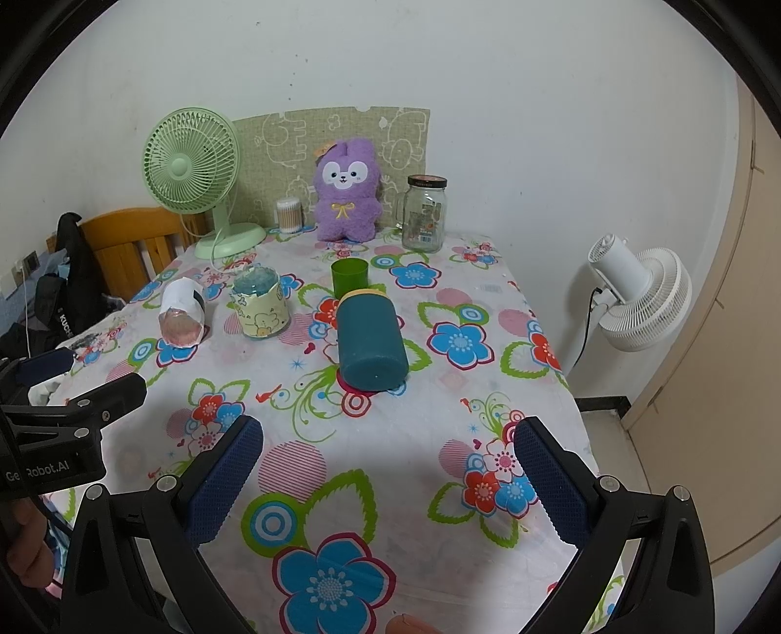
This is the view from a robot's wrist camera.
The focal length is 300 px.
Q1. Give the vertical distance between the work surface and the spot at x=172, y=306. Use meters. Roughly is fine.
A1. Approximately 0.06 m.

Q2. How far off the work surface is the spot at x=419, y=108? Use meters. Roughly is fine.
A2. Approximately 0.28 m.

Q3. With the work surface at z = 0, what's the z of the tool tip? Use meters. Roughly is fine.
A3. Approximately 0.12 m.

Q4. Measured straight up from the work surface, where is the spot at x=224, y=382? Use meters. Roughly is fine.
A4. Approximately 0.00 m.

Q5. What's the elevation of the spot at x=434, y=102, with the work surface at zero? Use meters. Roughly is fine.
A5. Approximately 0.30 m.

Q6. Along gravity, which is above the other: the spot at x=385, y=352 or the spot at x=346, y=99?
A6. The spot at x=346, y=99.

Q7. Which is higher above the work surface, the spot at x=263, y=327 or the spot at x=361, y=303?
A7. The spot at x=361, y=303.

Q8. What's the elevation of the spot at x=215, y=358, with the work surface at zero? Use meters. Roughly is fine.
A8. Approximately 0.00 m.

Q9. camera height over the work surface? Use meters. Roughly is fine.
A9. Approximately 0.23 m.

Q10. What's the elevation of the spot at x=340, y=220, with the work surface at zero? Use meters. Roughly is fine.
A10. Approximately 0.05 m.

